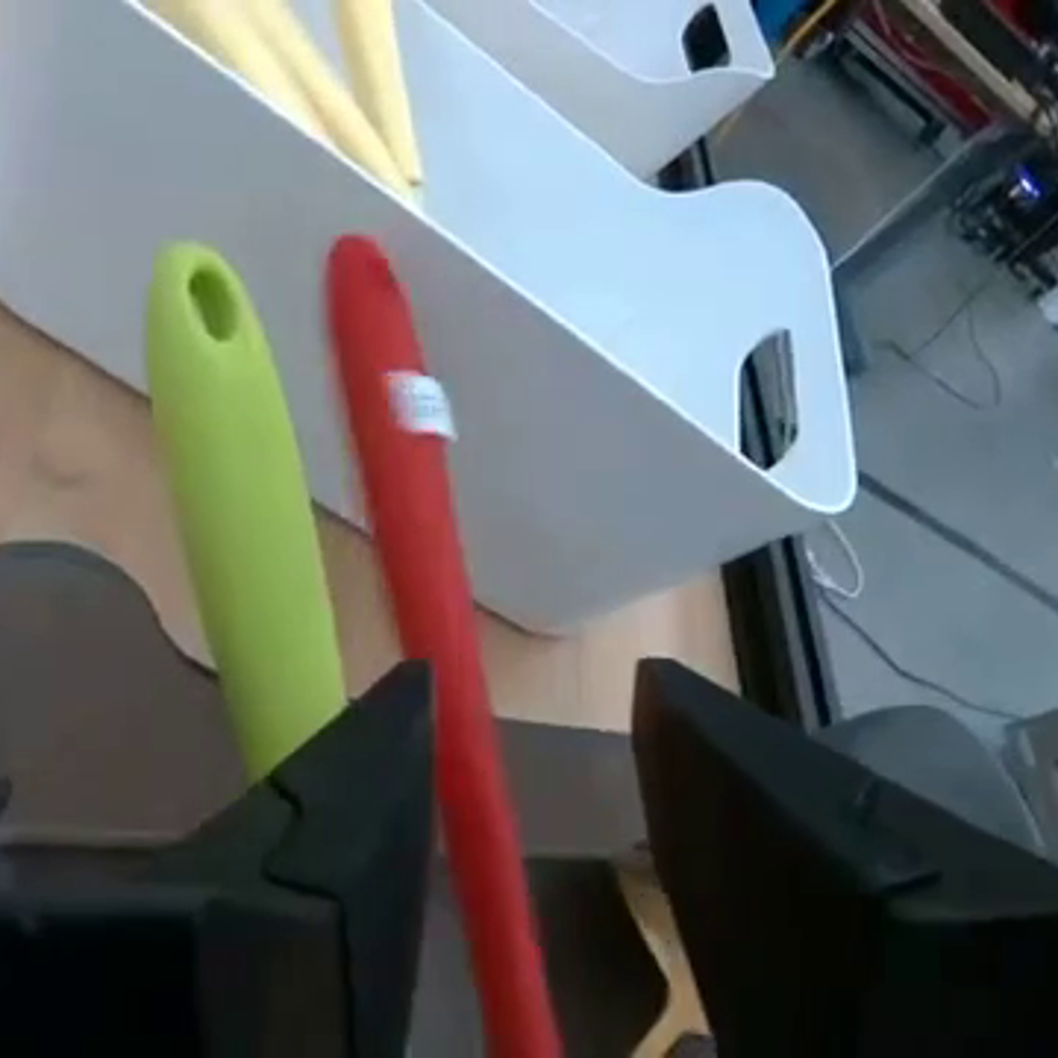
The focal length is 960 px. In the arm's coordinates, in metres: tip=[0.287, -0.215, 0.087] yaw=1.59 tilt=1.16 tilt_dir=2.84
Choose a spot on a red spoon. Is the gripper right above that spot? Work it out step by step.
Red spoon: pixel (442, 589)
Going straight down, the gripper lands at: (183, 920)
Offset right in the picture ≈ -0.002 m
Offset up in the picture ≈ 0.023 m
Picture right, in the arm's axes = (cos(yaw), sin(yaw)) = (cos(1.59), sin(1.59)) = (-0.019, 1.000)
Picture up, in the arm's axes = (-sin(yaw), cos(yaw)) = (-1.000, -0.019)
Move = offset right × picture right + offset up × picture up = -0.002 × (-0.019, 1.000) + 0.023 × (-1.000, -0.019) = (-0.023, -0.002) m
New position = tip + move = (0.287, -0.215) + (-0.023, -0.002) = (0.264, -0.217) m
Length of the move = √((-0.023)² + (-0.002)²) = 0.023 m
Lined up (within 0.02 m)? 0.023 ≥ 0.02, so no
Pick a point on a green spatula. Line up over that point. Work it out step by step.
Green spatula: pixel (245, 501)
Going straight down, the gripper lands at: (183, 920)
Offset right in the picture ≈ -0.031 m, after correcting for the viewing angle (in raw pixels, the point is right of the landing spot)
Offset up in the picture ≈ 0.026 m
Picture right, in the arm's axes = (cos(yaw), sin(yaw)) = (cos(1.59), sin(1.59)) = (-0.019, 1.000)
Picture up, in the arm's axes = (-sin(yaw), cos(yaw)) = (-1.000, -0.019)
Move = offset right × picture right + offset up × picture up = -0.031 × (-0.019, 1.000) + 0.026 × (-1.000, -0.019) = (-0.025, -0.031) m
New position = tip + move = (0.287, -0.215) + (-0.025, -0.031) = (0.262, -0.246) m
Length of the move = √((-0.025)² + (-0.031)²) = 0.040 m
Already lined up (within 0.02 m)? 0.040 ≥ 0.02, so no
